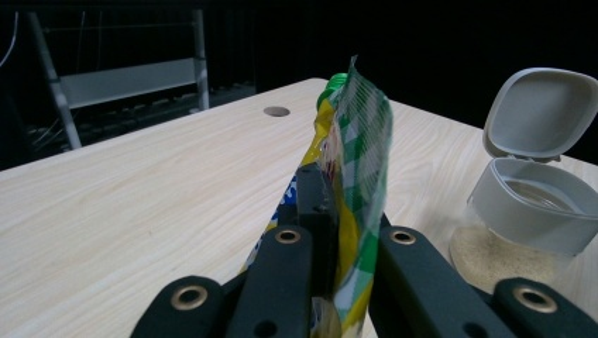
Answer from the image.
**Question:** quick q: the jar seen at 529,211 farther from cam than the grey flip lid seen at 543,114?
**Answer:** nope

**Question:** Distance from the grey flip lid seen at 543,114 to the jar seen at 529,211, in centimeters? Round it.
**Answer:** It comes to 10 cm.

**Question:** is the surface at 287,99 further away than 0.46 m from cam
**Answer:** yep

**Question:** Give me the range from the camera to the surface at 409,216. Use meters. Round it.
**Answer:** 0.35 m from the camera.

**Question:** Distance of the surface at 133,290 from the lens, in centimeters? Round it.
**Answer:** Somewhere near 24 cm.

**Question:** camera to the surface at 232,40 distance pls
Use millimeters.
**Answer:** Maybe 2474 mm.

